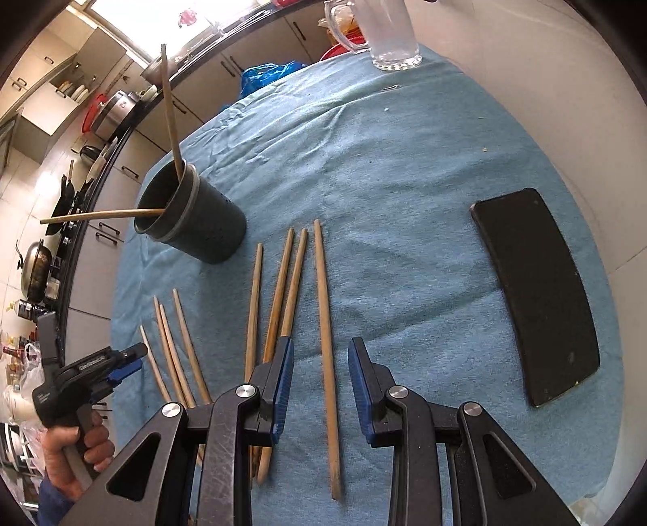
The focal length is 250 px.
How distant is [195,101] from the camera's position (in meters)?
1.01

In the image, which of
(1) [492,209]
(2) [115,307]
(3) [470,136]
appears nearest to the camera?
(1) [492,209]

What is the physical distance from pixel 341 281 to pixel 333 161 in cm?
13.3

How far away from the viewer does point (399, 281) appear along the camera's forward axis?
0.18 metres

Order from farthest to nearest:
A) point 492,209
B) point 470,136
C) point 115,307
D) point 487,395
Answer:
point 115,307 > point 470,136 > point 492,209 > point 487,395

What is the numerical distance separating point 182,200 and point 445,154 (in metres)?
0.24

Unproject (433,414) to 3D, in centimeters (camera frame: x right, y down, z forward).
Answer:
(3.8, 4.5, 6.8)

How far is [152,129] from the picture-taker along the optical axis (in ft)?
3.51

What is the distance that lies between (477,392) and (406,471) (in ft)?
0.41

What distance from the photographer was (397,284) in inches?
7.09

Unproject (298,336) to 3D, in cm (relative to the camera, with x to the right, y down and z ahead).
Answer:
(-1.7, 4.7, 20.0)

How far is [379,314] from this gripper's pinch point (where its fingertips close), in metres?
0.07

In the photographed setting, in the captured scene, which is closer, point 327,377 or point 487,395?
point 487,395

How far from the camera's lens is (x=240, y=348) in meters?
0.22

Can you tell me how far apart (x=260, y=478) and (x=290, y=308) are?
0.522 feet

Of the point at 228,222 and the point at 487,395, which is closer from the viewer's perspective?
the point at 487,395

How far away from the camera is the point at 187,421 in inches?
2.52

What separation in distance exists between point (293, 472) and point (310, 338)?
0.397 feet

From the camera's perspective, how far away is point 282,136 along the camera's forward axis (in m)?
0.29

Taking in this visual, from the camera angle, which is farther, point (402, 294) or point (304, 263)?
point (304, 263)

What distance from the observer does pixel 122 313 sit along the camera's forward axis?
0.34 m

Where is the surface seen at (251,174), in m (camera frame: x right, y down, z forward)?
(-0.086, -0.133, 0.289)

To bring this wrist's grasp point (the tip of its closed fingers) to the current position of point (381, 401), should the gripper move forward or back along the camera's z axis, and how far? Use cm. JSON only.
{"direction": "back", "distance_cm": 5.5}

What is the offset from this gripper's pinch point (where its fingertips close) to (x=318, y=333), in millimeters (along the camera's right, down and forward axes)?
(-1, 6, 65)

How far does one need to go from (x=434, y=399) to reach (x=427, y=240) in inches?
4.66

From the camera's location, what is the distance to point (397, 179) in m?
0.21

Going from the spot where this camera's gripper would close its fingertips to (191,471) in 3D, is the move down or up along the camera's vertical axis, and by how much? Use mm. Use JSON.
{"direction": "down", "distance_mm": 25}
